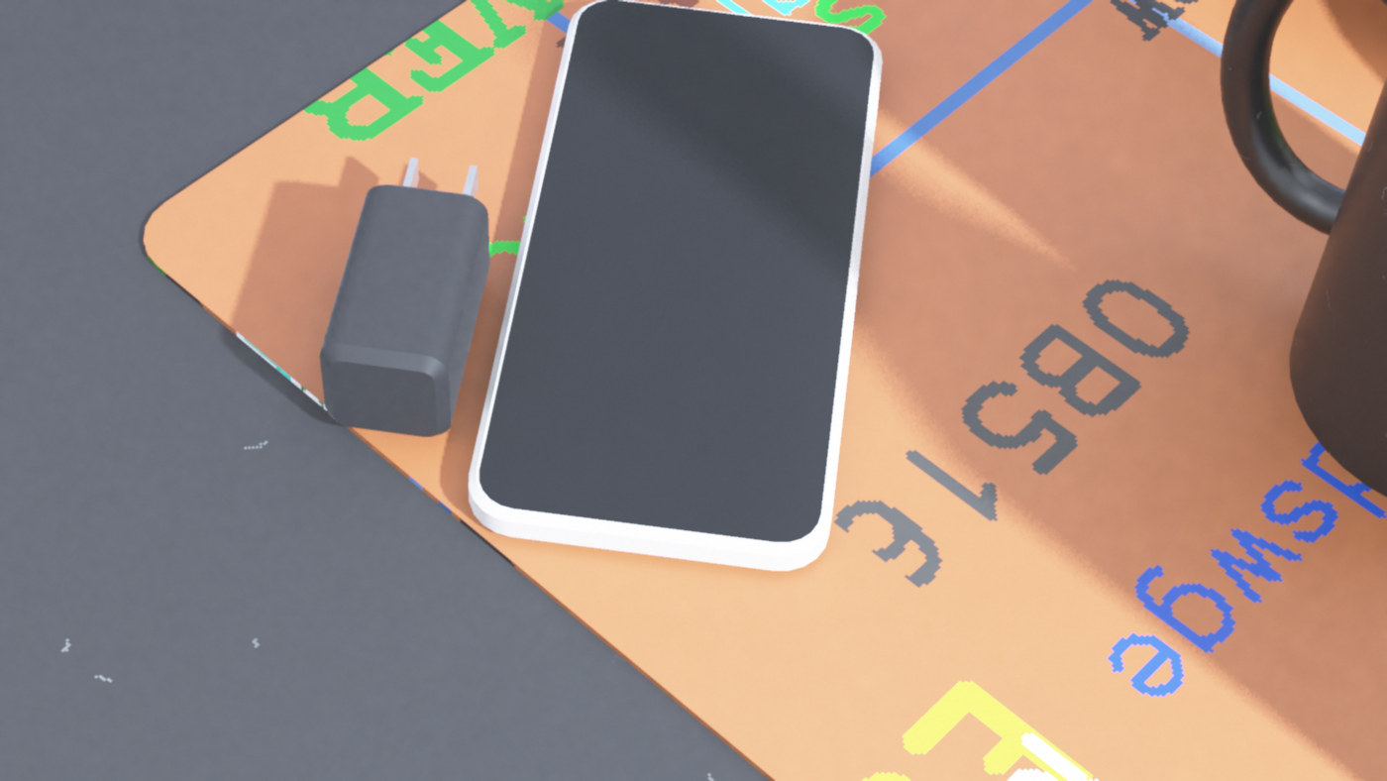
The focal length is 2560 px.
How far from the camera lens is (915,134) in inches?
22.51

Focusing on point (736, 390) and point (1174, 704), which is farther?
point (736, 390)

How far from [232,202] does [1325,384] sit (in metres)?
0.232

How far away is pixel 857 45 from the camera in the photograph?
0.577 metres

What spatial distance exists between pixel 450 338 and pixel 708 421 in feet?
0.177

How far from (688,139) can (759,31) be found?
1.49 inches

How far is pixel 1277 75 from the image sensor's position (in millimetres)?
588

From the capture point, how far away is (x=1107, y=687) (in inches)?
19.07

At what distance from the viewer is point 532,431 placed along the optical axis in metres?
0.505

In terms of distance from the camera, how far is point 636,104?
0.562m

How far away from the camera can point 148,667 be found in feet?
1.573

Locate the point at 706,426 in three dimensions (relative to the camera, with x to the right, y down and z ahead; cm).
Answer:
(0.3, 0.7, 50.8)

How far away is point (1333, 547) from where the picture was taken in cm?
50.7

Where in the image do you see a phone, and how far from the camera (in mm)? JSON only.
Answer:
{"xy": [685, 289], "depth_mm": 530}

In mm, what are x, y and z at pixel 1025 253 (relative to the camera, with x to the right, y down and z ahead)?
(72, -30, 551)

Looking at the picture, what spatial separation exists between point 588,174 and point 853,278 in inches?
2.44

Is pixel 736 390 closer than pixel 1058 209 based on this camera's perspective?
Yes

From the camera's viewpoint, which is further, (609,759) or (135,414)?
(135,414)
